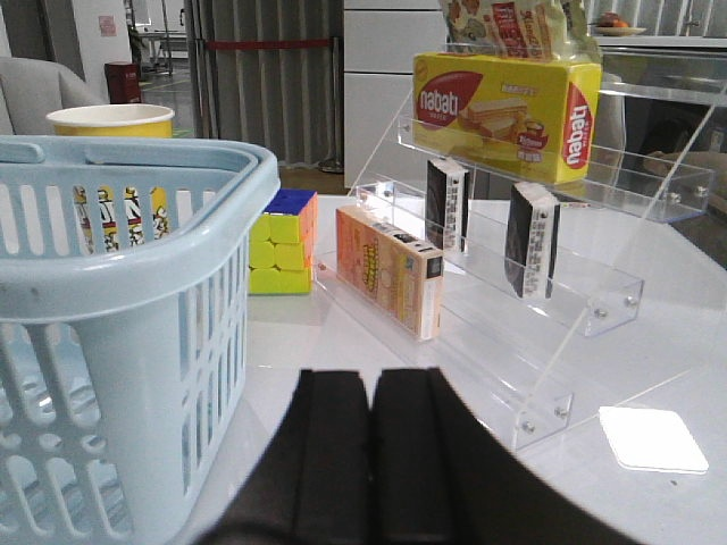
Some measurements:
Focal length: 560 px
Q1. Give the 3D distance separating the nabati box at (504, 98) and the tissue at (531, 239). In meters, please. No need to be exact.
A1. 0.14

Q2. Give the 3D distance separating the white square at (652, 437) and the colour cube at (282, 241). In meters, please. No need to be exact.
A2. 0.35

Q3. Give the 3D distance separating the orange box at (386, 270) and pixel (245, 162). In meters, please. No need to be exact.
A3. 0.19

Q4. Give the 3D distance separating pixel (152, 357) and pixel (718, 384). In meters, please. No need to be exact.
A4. 0.43

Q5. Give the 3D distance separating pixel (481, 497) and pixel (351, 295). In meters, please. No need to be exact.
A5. 0.51

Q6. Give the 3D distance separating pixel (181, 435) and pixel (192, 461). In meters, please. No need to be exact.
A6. 0.03

